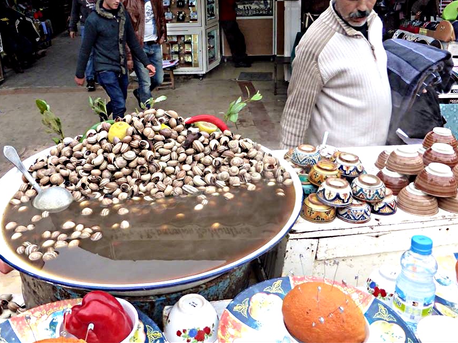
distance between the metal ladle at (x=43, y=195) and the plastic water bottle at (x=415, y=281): 31.5 in
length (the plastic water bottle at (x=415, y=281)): 6.3 in
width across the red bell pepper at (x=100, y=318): 3.3 in
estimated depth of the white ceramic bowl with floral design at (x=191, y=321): 43.0 in
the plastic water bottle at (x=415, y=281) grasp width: 2.7 in
